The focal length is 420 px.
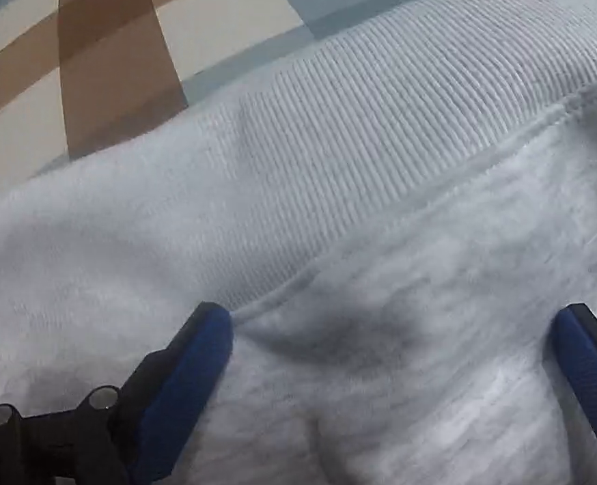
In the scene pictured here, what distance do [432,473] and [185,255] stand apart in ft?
0.28

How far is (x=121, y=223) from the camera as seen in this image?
121 mm

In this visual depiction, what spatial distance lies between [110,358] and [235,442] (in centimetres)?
4.3

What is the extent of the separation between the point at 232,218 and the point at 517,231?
0.08 metres

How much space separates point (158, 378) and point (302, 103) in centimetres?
8.3

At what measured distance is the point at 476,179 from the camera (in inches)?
4.08

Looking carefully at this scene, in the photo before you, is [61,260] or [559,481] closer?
[559,481]

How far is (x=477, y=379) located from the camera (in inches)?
3.77

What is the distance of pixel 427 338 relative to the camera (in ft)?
0.33

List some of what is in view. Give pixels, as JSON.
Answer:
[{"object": "sweatshirt", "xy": [460, 279]}]

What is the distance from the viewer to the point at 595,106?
0.10 m

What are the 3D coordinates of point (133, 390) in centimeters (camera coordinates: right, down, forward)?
(-3.5, 3.1, 8.0)

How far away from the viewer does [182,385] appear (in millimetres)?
89

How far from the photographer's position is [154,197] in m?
0.12

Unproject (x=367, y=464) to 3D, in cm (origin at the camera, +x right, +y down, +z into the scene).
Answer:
(1.4, 5.5, 9.3)

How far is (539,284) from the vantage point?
0.327 ft
